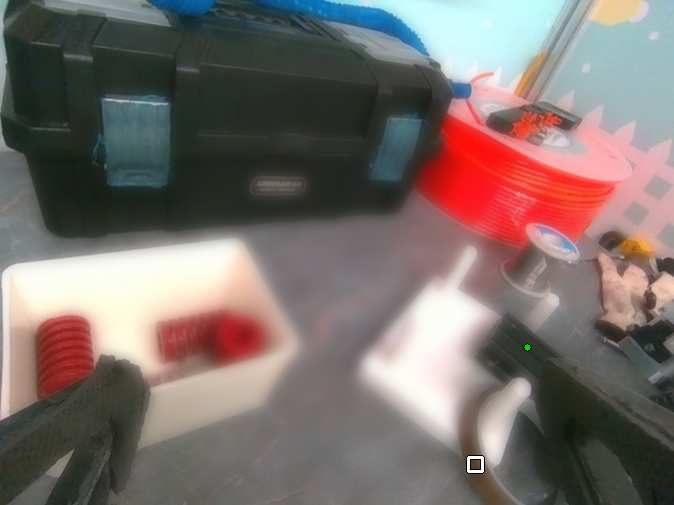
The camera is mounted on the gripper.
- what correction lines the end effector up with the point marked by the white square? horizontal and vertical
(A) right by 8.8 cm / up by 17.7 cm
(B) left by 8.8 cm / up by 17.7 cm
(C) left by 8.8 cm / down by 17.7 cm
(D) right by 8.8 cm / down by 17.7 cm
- (D) right by 8.8 cm / down by 17.7 cm
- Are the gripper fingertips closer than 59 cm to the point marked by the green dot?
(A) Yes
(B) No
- (A) Yes
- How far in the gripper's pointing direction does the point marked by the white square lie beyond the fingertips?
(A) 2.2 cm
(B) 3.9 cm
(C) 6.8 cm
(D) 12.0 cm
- (D) 12.0 cm
